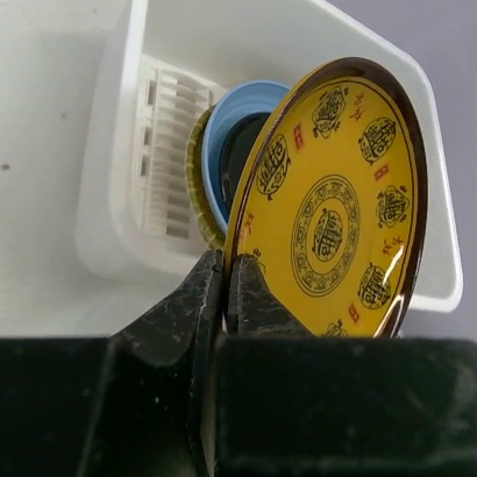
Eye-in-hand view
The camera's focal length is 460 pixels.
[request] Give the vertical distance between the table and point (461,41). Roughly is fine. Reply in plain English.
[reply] Its height is 193 millimetres.
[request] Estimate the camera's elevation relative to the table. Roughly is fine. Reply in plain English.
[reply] It's 394 millimetres up.
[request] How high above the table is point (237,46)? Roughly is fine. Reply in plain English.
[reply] Its height is 80 millimetres.
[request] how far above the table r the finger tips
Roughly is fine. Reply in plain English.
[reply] The tips are 272 millimetres up.
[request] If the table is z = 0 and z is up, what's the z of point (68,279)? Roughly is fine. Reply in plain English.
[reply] Its height is 0 millimetres.
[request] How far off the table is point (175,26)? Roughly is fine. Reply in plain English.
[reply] It's 72 millimetres up.
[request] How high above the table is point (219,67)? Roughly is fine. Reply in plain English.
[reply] Its height is 46 millimetres.
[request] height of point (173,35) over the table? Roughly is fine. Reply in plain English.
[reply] It's 60 millimetres up.
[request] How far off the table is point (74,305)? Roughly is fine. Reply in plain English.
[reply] It's 0 millimetres up.
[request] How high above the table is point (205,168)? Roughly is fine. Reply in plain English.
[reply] It's 90 millimetres up.
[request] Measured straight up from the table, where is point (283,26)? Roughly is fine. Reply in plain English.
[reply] It's 128 millimetres up.
